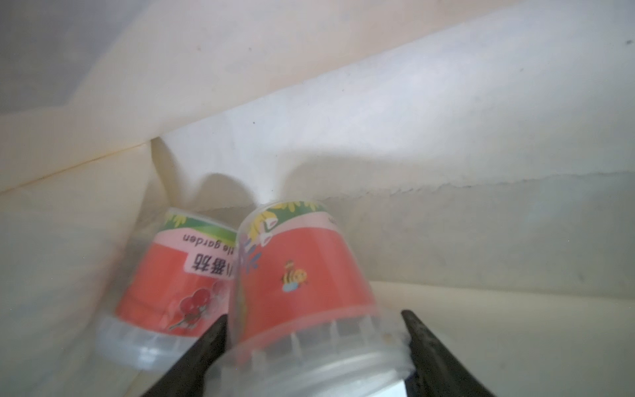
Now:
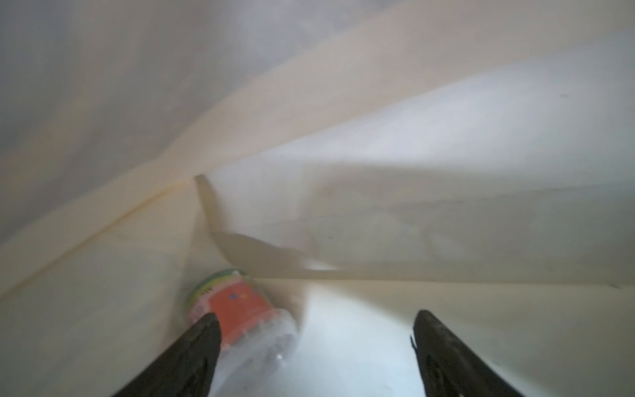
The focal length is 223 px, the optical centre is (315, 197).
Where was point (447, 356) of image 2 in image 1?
on the gripper
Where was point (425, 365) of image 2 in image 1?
on the gripper
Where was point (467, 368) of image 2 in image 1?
on the gripper
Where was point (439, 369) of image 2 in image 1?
on the gripper
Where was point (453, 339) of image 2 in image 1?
on the gripper
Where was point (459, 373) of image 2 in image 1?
on the gripper
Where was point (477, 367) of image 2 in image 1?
on the gripper
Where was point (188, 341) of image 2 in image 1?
on the gripper
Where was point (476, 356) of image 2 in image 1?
on the gripper
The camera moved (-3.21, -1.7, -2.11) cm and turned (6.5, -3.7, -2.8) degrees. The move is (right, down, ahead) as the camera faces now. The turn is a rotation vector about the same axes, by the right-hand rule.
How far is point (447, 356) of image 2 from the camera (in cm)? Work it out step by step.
Same point in image 1: it moves with the camera, so can't triangulate
Depth ≈ 7.2 cm
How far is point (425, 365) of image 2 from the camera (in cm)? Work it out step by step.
Same point in image 1: it moves with the camera, so can't triangulate
Depth ≈ 8.6 cm
